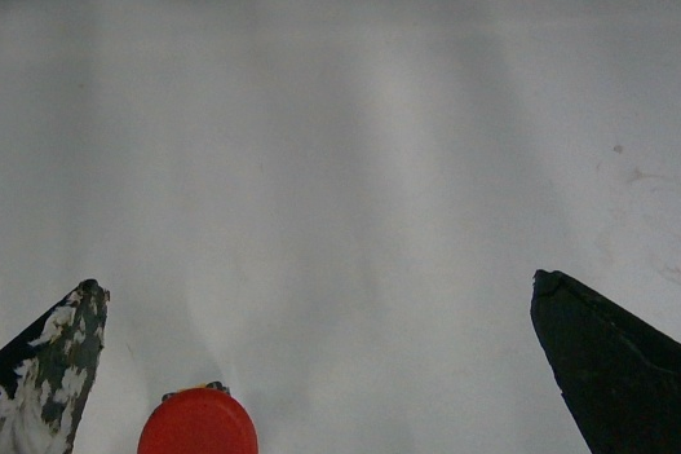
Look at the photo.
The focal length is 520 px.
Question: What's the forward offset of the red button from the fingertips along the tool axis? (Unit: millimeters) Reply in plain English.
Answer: The red button is 20 millimetres ahead.

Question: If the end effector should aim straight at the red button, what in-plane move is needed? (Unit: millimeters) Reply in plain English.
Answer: 33 millimetres to the left and 74 millimetres down, then it's aligned.

